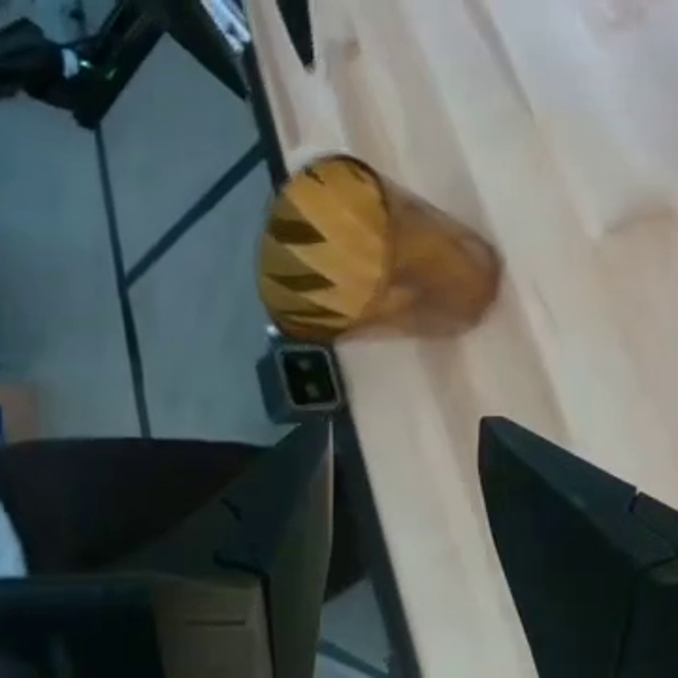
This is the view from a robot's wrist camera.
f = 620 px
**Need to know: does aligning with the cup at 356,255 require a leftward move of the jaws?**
Yes

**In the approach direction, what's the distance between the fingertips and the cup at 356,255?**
19 cm

